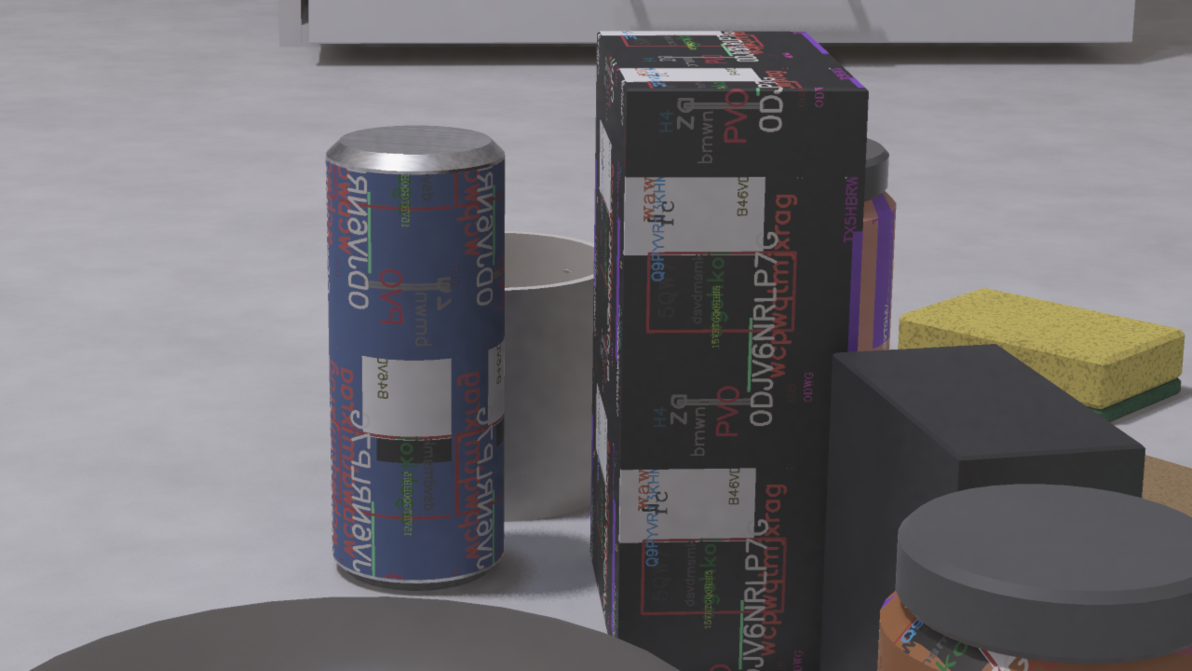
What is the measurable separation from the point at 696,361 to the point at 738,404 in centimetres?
1.7

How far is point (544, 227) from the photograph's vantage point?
1205mm

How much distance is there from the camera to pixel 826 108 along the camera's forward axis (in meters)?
0.636

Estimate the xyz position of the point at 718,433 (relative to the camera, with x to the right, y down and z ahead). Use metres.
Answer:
(0.033, 0.026, 0.658)

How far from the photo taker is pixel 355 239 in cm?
71.1

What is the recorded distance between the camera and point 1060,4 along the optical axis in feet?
5.536

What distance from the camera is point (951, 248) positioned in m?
1.174

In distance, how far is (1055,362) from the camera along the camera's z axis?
2.993ft

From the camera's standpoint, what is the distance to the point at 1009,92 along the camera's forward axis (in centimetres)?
159.5

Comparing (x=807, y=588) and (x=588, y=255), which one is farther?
(x=588, y=255)

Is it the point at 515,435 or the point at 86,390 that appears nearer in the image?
the point at 515,435

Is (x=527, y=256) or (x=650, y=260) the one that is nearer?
(x=650, y=260)

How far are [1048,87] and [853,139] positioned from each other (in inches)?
39.88

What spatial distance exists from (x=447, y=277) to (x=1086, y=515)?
0.255 meters

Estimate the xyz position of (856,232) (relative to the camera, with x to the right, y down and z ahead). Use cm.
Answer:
(6.9, -2.7, 64.5)

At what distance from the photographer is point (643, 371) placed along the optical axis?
651mm

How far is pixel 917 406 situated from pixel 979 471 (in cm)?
3.9

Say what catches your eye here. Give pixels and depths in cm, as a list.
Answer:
- sponge (1061, 346): 91.5 cm
